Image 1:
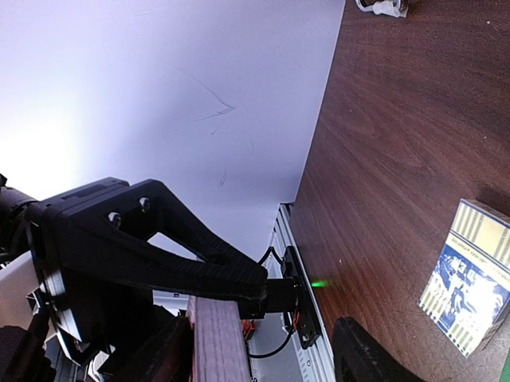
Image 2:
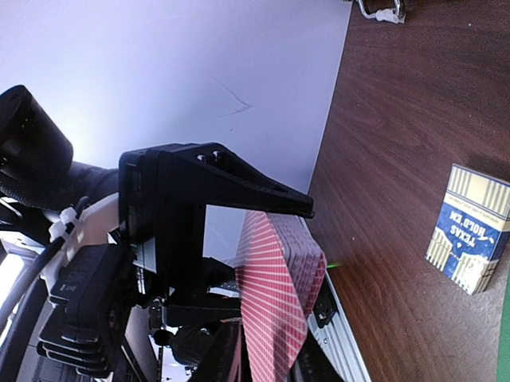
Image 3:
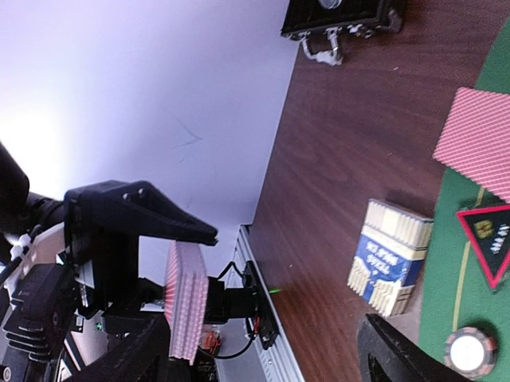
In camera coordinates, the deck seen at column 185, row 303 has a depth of 12.5cm.
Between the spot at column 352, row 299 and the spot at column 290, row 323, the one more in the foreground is the spot at column 352, row 299.
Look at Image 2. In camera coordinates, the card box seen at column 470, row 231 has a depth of 16.6cm.
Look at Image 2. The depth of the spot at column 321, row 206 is 50.2cm.
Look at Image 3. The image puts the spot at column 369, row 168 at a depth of 27.0cm.
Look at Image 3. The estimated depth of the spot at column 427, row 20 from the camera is 18.8cm.
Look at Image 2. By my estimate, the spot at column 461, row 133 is 19.6cm from the camera.
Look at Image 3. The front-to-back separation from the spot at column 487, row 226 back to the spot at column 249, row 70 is 38.0cm.
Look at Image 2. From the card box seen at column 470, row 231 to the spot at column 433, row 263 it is 5.0cm.
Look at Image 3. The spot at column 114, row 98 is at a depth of 47.4cm.
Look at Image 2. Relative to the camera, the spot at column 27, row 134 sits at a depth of 11.1cm.
